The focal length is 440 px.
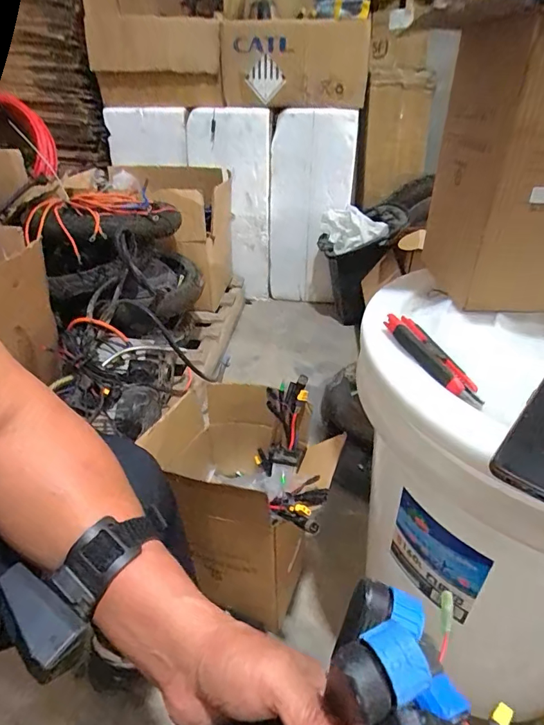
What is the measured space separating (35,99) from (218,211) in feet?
2.28

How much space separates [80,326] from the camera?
0.99m

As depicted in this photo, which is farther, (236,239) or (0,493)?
(236,239)

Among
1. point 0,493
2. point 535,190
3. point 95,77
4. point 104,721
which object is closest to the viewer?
point 0,493

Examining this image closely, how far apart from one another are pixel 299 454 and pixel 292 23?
129.8 cm

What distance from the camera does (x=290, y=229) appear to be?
1.56m

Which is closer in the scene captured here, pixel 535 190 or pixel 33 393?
pixel 33 393

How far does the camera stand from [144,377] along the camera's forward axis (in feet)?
3.10

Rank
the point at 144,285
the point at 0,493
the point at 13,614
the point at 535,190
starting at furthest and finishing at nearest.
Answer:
the point at 144,285 > the point at 535,190 > the point at 0,493 > the point at 13,614

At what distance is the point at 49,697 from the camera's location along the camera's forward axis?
647 mm

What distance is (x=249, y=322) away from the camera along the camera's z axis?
62.97 inches

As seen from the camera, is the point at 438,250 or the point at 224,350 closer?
the point at 438,250

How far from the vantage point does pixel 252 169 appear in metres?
1.49

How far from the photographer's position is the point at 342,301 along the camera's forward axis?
1599 millimetres

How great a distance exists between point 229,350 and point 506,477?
1.22 metres

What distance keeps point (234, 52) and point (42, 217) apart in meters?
0.76

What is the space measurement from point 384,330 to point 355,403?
675 millimetres

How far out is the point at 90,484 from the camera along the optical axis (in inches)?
12.48

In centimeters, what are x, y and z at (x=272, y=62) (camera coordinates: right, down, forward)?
(0.1, -89.4, 130.6)

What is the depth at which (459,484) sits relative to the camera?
0.38 metres

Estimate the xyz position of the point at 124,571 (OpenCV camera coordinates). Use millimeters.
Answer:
(-98, 139, 291)

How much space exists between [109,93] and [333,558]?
1.50 metres

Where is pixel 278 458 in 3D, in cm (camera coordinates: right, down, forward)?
(0.9, 14.3, 65.1)
